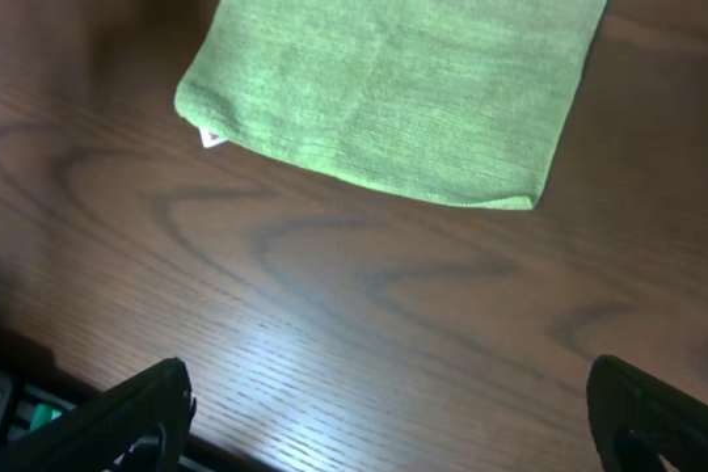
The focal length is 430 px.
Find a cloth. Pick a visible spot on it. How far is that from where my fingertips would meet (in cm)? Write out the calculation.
Where the fingertips would meet: pixel (382, 390), depth: about 9.5 cm
Cloth: pixel (400, 93), depth: about 32.8 cm
Forward = object depth - fingertip depth = 32.8 - 9.5 = 23.3 cm
Right of the fingertips: about 1.4 cm
Down from the fingertips: about -14.3 cm
Distance = sqrt(forward^2 + right^2 + down^2) = sqrt(23.3^2 + 1.4^2 + (-14.3)^2) = 27.4 cm
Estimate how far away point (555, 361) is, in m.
0.29
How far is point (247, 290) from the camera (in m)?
0.34
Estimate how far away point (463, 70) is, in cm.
32.2
